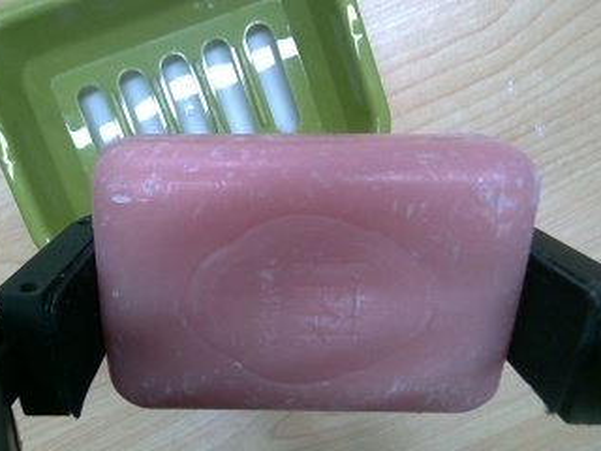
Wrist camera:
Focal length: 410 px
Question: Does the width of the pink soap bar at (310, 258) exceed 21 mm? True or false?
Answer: true

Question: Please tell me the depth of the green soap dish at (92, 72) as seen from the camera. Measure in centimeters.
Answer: ~15.4 cm

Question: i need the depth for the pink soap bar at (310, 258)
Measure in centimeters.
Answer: ~6.6 cm

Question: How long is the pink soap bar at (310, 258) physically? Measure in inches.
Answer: ~2.9 in

